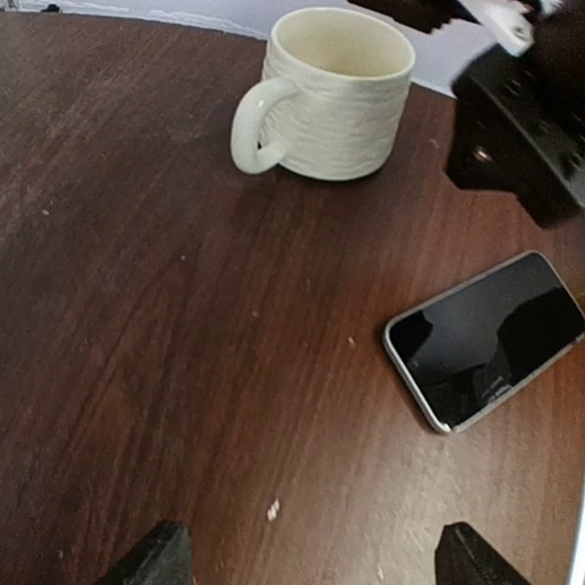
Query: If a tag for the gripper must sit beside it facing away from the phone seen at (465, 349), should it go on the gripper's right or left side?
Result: Left
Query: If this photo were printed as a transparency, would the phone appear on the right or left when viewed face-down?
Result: Left
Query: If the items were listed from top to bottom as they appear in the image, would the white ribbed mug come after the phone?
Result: No
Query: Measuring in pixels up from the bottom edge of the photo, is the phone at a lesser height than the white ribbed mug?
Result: Yes
